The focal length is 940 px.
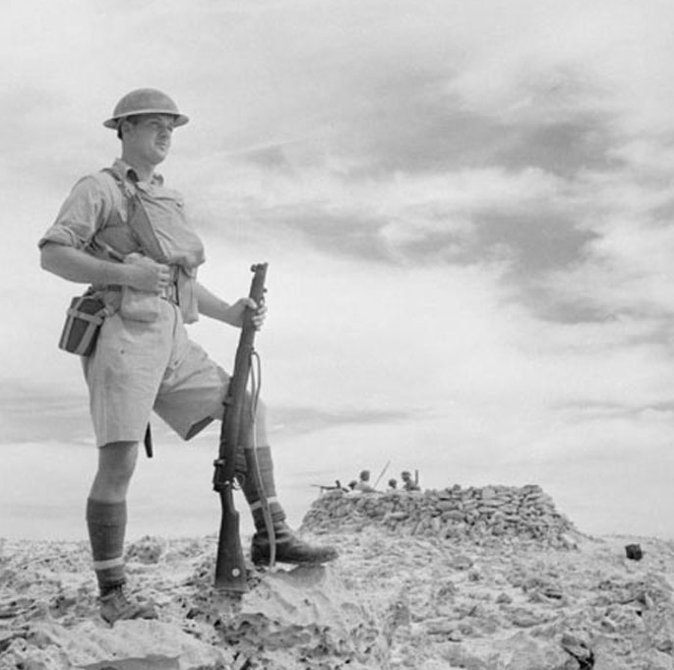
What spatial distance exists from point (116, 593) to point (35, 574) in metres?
1.30

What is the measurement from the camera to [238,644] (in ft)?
13.1

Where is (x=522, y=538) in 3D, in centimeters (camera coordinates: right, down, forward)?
(270, 296, 1374)

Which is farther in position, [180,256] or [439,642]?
[439,642]

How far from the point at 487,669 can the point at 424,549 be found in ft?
21.6

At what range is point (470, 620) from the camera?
6327mm

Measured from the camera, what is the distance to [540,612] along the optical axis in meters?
6.75

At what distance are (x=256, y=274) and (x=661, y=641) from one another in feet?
10.1

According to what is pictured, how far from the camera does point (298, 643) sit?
159 inches

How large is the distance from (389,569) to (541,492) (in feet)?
20.5

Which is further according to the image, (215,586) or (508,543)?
(508,543)

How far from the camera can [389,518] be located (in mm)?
14040

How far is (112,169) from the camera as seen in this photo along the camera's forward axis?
4.32m

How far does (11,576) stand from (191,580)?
5.07 ft

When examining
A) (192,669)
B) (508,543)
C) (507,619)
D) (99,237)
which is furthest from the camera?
(508,543)

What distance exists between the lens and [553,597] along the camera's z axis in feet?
24.3

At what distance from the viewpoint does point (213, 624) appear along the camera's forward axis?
13.3 ft

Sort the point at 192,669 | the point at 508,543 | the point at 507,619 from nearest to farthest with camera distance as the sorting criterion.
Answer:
the point at 192,669, the point at 507,619, the point at 508,543

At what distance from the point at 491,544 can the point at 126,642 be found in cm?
1023

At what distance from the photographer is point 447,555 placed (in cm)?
1132

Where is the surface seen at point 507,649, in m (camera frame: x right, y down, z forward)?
(0.95, 1.77, 5.31)

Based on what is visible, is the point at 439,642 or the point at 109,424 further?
the point at 439,642

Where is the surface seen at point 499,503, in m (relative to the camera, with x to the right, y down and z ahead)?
(2.47, 2.56, 14.40)
